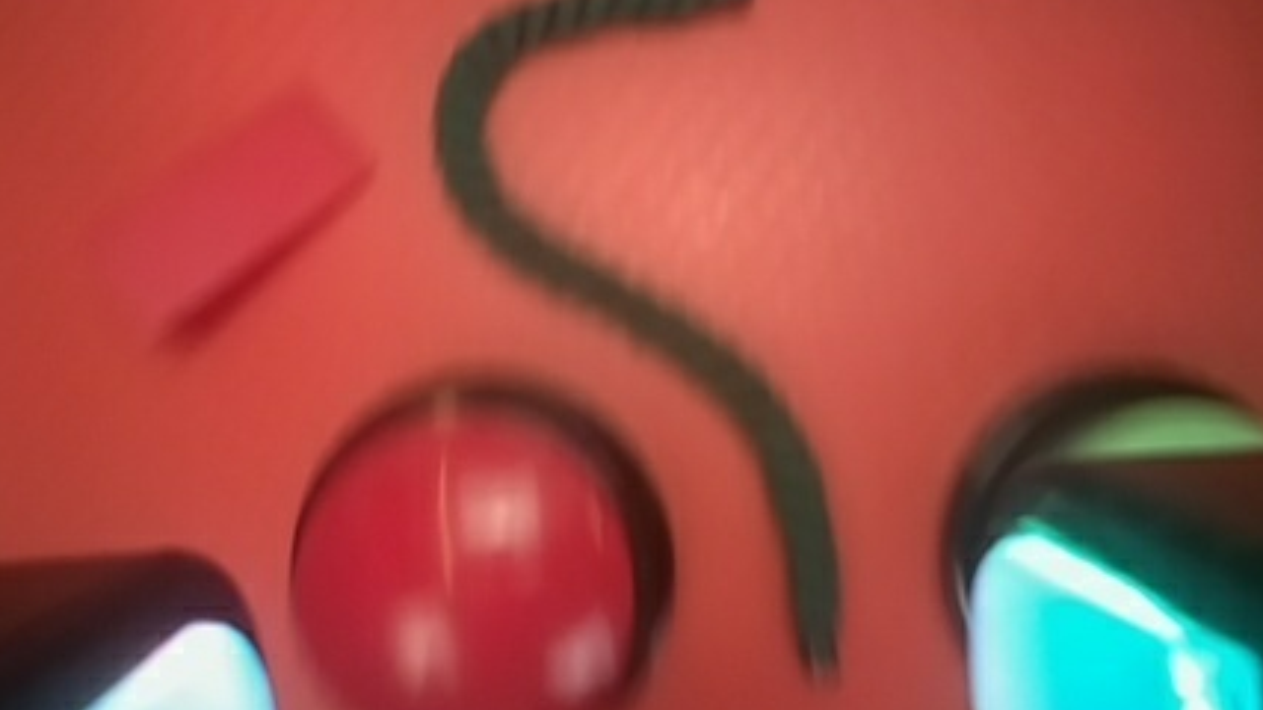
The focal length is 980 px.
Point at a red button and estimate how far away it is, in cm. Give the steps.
Pixel: (474, 604)
Endpoints: (306, 514), (646, 635)
Size in the image = sqrt((646 - 306)**2 + (635 - 514)**2) = 361 px
Physical size ~ 7.8 cm
Distance from the camera = focal length * physical size / size in the image = 980 * 7.8 / 361 = 21.2 cm
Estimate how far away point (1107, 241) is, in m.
0.24
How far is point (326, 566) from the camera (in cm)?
20.5
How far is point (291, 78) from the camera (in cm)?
24.3
